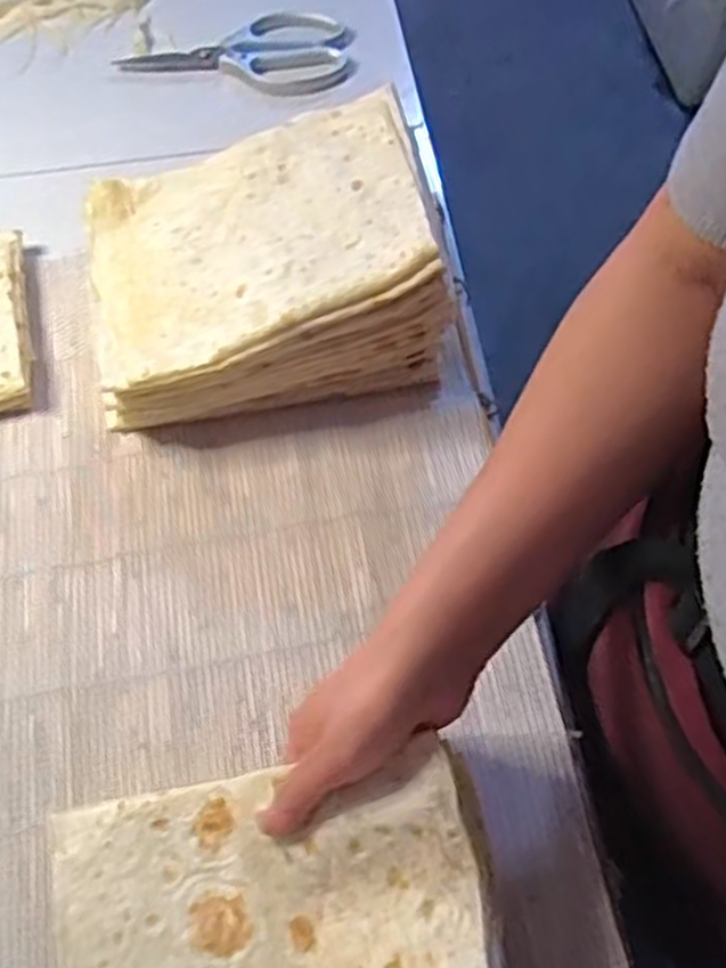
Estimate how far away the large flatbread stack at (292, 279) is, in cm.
59.9
